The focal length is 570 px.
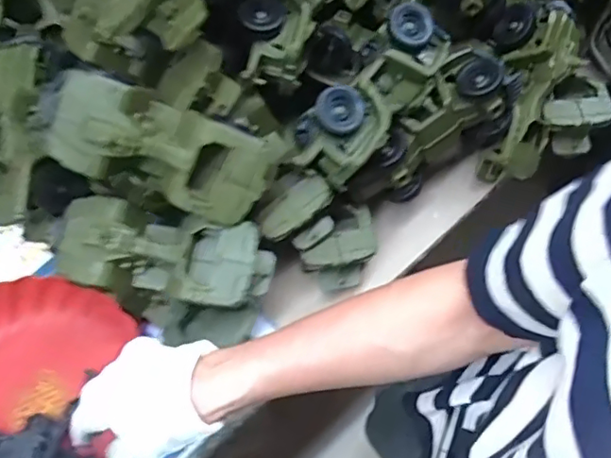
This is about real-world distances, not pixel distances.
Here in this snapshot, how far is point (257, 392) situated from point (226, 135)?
20.3 centimetres

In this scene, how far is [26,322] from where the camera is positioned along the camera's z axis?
0.60 meters

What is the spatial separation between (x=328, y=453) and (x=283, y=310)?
66.2 centimetres

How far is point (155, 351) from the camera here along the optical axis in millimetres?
465

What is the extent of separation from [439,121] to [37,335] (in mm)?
475

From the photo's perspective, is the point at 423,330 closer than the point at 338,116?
Yes

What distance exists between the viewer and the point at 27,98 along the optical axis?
531 mm

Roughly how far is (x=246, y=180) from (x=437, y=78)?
22.7cm

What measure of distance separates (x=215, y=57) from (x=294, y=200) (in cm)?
14.7

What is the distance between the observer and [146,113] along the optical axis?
1.592 feet

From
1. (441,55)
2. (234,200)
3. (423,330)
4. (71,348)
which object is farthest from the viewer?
(71,348)

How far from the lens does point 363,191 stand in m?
0.59

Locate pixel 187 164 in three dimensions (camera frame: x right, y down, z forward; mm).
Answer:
(-98, -53, 469)

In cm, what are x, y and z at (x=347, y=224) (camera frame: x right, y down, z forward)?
(4.3, -0.5, 59.2)

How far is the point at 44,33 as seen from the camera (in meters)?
0.61

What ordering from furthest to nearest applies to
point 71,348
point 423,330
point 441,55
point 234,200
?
point 71,348, point 441,55, point 234,200, point 423,330

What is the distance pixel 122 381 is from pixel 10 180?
0.727 feet

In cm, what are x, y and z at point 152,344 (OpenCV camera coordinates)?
(-12.8, 9.6, 47.3)

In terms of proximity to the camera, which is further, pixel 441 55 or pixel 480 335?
pixel 441 55

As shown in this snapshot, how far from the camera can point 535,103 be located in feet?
2.01

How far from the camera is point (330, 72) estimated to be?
2.037 feet

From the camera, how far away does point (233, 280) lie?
0.49 meters

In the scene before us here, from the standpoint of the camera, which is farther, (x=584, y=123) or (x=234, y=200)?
(x=584, y=123)
